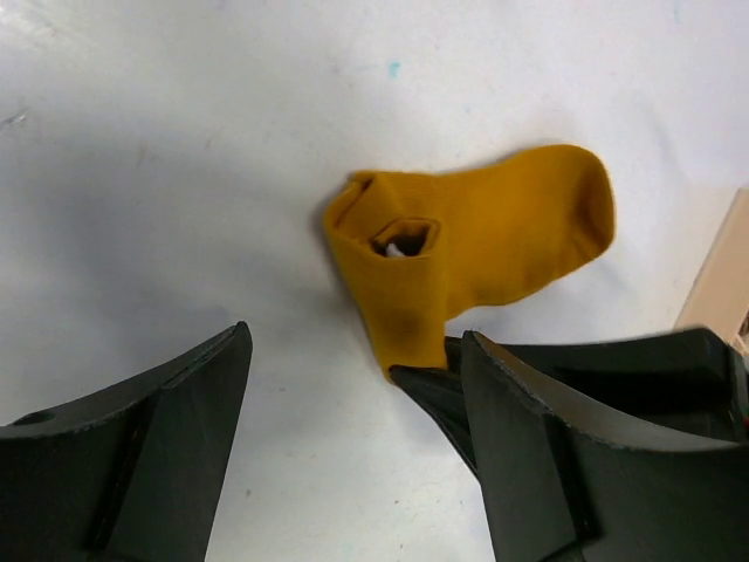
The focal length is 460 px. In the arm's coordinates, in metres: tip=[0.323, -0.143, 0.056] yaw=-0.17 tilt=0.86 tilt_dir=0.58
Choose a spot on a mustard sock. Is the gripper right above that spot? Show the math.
Mustard sock: at (487, 234)
Spot straight below the gripper: (282, 297)
Gap right in the picture ~ 0.114 m
Gap up in the picture ~ 0.011 m
Picture right, in the arm's axes = (cos(yaw), sin(yaw)) = (cos(-0.17), sin(-0.17)) = (0.986, -0.169)
Picture up, in the arm's axes = (-sin(yaw), cos(yaw)) = (0.169, 0.986)
Move = gap right * picture right + gap up * picture up = 0.114 * (0.986, -0.169) + 0.011 * (0.169, 0.986) = (0.114, -0.008) m
New position = tip + move = (0.323, -0.143) + (0.114, -0.008) = (0.437, -0.151) m
Distance to move = sqrt(0.114**2 + (-0.008)**2) = 0.114 m
Lined up (within 0.02 m)? 0.114 >= 0.02, so no
